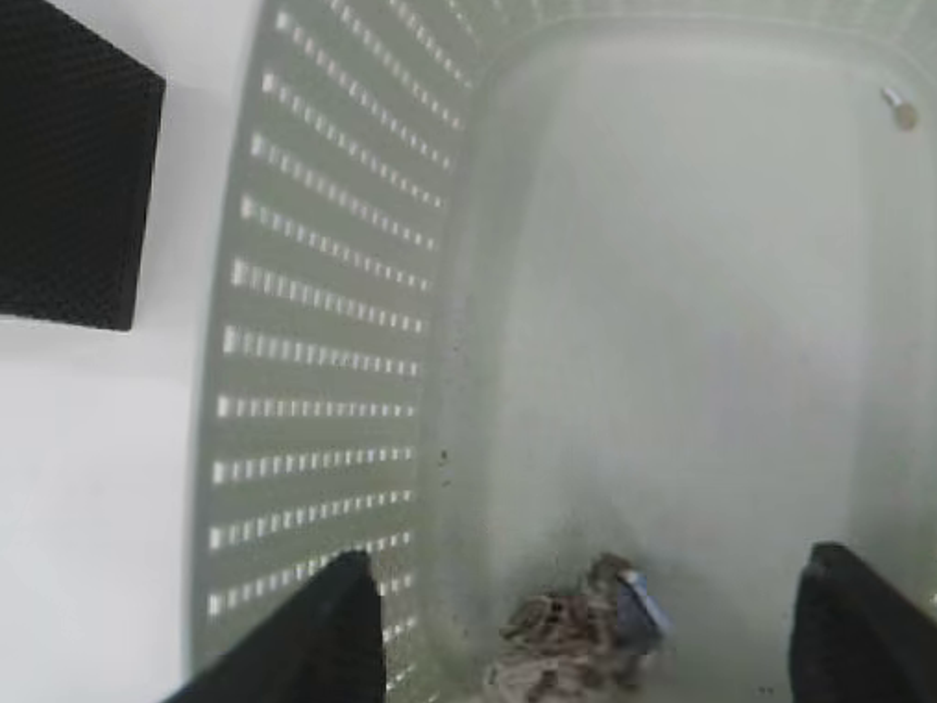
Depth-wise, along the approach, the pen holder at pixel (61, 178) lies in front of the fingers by 12 centimeters.
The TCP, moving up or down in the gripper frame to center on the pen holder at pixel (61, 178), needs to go 3 centimeters up.
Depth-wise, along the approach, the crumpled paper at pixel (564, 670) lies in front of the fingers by 7 centimeters.
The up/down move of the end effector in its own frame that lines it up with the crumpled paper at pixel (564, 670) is 8 centimeters down.
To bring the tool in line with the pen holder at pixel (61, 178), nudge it left.
